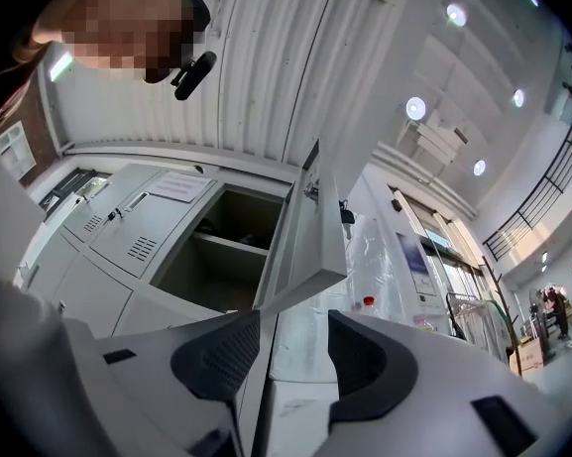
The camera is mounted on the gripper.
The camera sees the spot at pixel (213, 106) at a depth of 117.7 centimetres.
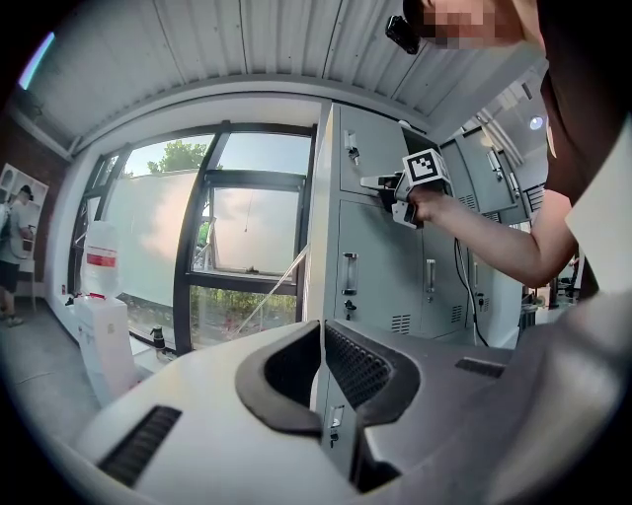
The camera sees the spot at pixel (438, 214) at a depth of 25.2 centimetres.
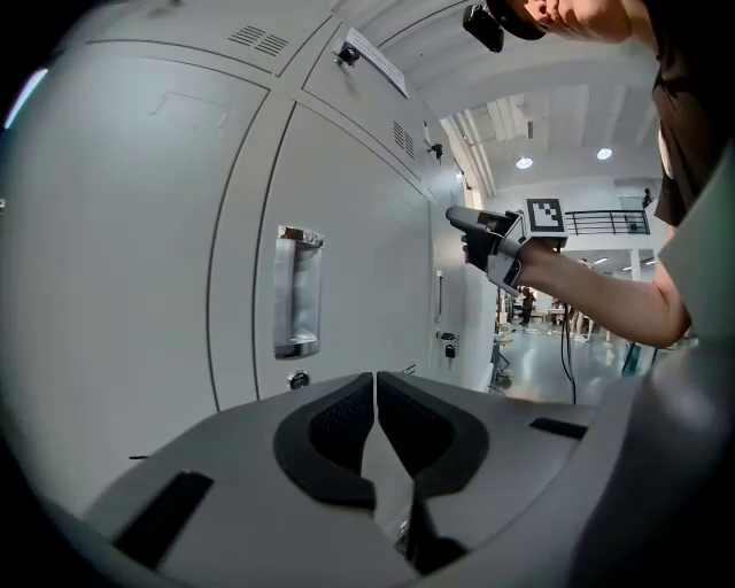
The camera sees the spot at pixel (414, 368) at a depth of 27.5 centimetres.
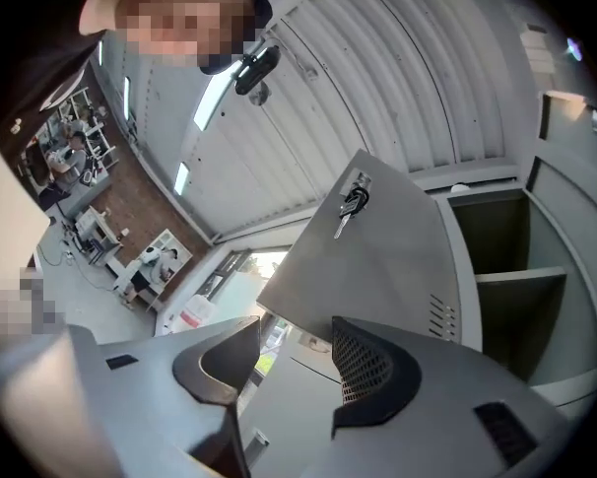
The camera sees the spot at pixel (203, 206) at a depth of 334.4 centimetres.
